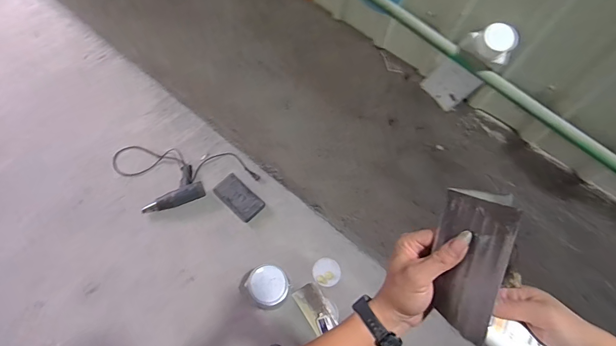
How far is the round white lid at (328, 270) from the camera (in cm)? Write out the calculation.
Endpoints: (326, 257), (326, 287)
Real size ~ 12.6 cm
Apparent size = 287 - 257 = 30 px
Focal length ~ 360 px
Distance = focal length * real size / apparent size = 360 * 12.6 / 30 = 151.2 cm
